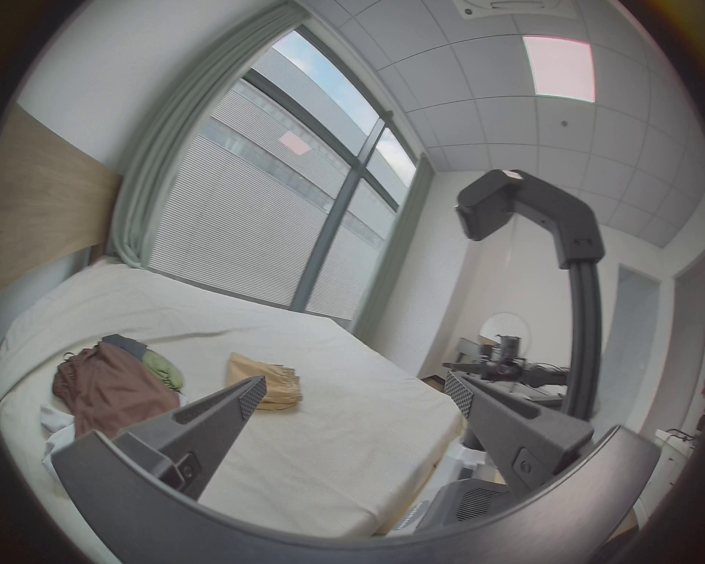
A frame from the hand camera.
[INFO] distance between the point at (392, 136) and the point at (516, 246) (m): 2.35
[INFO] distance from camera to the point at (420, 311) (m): 2.22
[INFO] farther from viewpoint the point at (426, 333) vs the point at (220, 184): point at (426, 333)
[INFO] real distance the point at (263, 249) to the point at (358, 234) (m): 1.00
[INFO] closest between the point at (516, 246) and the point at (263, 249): point at (263, 249)
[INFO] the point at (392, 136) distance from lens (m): 2.10
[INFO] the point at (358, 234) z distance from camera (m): 2.04
